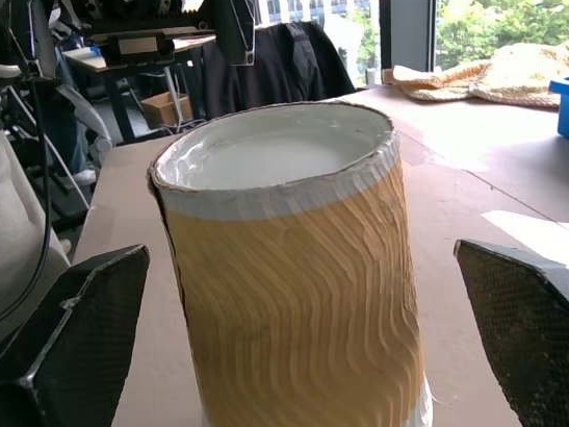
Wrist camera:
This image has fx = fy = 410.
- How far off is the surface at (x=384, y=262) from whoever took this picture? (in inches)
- I'd say 3.6 inches.
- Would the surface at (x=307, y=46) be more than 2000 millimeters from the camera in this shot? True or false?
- false
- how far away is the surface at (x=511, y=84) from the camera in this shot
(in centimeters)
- Somewhere near 57.2 centimeters.
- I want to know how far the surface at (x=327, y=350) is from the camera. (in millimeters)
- The surface at (x=327, y=350) sits about 90 millimeters away.
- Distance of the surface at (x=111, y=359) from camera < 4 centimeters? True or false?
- false
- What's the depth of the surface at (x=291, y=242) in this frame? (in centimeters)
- That's 8.1 centimeters.
